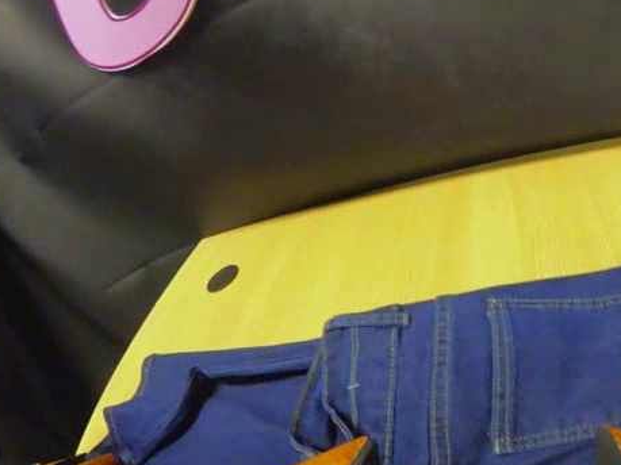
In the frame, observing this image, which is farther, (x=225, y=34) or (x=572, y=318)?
(x=225, y=34)

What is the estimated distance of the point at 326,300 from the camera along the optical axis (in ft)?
1.584

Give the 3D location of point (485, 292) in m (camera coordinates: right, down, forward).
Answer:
(0.127, 0.051, 0.296)

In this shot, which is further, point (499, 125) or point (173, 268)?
point (173, 268)

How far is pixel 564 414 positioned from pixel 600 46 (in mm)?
438

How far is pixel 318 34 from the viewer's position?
1.509ft

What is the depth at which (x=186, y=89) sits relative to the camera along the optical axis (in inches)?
21.68

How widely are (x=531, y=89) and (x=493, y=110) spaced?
0.176 ft

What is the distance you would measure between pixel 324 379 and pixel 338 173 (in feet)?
1.163

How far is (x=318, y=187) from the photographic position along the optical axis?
61.3 centimetres

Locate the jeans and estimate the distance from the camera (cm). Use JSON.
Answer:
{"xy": [535, 398], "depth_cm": 20.9}

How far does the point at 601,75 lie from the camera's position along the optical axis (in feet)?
1.261

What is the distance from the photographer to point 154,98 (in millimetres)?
570

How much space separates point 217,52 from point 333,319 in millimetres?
400

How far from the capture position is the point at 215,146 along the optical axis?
60.4cm

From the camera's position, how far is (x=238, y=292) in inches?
23.66

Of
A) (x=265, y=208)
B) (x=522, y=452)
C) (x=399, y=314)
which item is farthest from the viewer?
(x=265, y=208)

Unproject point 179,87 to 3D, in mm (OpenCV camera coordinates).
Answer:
(-197, -218, 549)
